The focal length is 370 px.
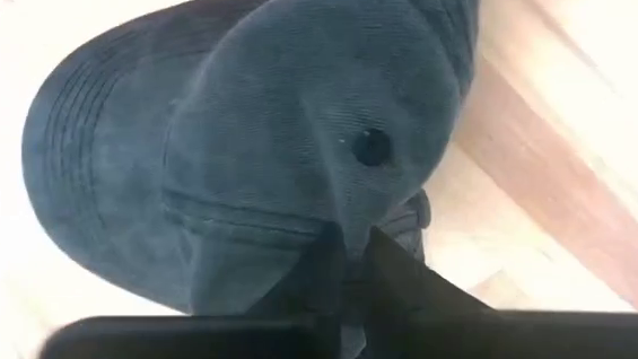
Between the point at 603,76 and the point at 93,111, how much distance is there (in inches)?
7.59

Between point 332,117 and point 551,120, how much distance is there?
0.09 meters

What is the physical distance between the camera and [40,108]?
0.15 meters

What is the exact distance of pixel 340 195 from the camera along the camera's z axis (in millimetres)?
101

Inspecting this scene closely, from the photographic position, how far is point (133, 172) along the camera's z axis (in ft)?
0.46

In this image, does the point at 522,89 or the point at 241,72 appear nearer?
the point at 241,72

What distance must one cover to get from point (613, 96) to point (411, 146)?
0.285 feet

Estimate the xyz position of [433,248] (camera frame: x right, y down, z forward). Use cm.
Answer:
(4.8, 2.9, 15.5)

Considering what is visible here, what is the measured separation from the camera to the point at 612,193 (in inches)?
5.30

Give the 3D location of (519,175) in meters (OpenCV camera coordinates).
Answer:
(0.078, -0.002, 0.141)

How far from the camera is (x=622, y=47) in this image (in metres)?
0.13

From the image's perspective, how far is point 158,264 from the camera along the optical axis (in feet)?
0.49

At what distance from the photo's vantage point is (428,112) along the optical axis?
99mm

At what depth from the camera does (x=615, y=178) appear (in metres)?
0.13

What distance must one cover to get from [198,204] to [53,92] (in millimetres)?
90

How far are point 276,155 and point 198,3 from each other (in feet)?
0.29

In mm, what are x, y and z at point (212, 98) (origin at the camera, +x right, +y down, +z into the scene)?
(-33, -25, 111)

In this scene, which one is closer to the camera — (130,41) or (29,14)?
(130,41)

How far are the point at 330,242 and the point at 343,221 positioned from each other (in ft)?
0.04

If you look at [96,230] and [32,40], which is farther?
[32,40]

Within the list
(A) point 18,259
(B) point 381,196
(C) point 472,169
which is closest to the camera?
(B) point 381,196

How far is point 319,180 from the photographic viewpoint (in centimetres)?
10.3

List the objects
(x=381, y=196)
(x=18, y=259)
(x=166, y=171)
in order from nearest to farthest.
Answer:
(x=381, y=196)
(x=166, y=171)
(x=18, y=259)
